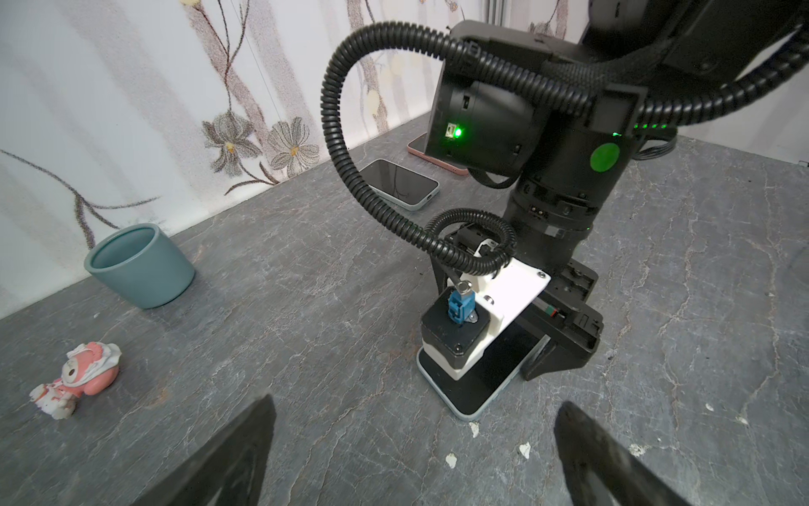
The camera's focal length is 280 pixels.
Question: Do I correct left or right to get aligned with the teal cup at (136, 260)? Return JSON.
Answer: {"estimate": "left"}

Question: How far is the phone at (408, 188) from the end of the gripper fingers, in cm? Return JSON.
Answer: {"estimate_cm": 39.9}

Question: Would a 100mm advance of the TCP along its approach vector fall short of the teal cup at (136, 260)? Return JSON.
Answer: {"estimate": true}

